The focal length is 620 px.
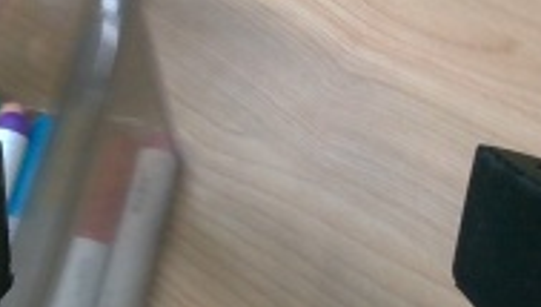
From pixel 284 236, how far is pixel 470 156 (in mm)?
77

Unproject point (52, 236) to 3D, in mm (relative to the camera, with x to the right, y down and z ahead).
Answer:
(-47, 18, 130)

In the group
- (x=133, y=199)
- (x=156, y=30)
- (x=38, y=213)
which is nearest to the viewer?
(x=38, y=213)

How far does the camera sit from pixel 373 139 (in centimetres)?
26.0

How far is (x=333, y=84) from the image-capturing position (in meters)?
0.272

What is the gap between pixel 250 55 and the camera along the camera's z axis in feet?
0.925

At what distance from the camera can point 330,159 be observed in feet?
0.844

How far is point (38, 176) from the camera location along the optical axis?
0.429ft

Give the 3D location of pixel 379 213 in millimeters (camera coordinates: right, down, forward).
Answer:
(40, 23, 246)

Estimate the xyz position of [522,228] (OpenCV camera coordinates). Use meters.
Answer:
(0.034, 0.010, 0.093)

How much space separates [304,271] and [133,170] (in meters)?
0.077

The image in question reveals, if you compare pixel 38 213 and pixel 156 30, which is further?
pixel 156 30

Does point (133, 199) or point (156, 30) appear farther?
point (156, 30)

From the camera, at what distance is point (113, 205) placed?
0.237 metres

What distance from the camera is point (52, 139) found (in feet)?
0.433

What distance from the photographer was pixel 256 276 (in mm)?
239

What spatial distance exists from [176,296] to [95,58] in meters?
0.128

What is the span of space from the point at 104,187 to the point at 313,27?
119 millimetres

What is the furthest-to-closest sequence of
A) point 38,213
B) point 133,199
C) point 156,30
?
point 156,30
point 133,199
point 38,213

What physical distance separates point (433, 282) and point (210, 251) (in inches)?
3.24

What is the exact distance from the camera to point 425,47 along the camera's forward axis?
10.86 inches
